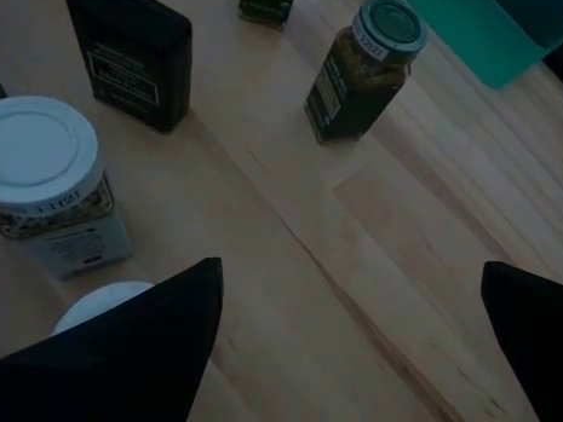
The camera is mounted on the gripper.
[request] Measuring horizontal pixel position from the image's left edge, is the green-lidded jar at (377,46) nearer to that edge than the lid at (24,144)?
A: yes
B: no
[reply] B: no
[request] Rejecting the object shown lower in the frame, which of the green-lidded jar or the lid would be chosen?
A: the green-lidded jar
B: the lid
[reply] A: the green-lidded jar
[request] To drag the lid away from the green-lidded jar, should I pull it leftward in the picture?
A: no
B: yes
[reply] B: yes
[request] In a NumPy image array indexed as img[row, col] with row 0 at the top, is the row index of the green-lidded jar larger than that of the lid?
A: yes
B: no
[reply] B: no
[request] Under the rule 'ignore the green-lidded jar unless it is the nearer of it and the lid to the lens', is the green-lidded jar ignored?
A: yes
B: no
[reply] A: yes
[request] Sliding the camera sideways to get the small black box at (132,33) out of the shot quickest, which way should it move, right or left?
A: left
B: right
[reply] B: right
